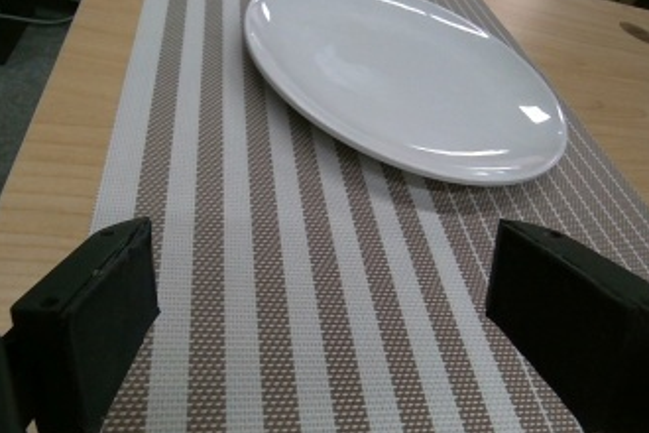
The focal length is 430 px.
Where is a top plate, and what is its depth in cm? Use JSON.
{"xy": [394, 73], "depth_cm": 27.0}
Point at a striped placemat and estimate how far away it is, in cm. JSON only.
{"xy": [323, 351], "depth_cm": 14.5}
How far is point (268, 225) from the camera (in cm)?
17.3
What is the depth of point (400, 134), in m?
0.228
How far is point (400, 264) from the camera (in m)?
0.177
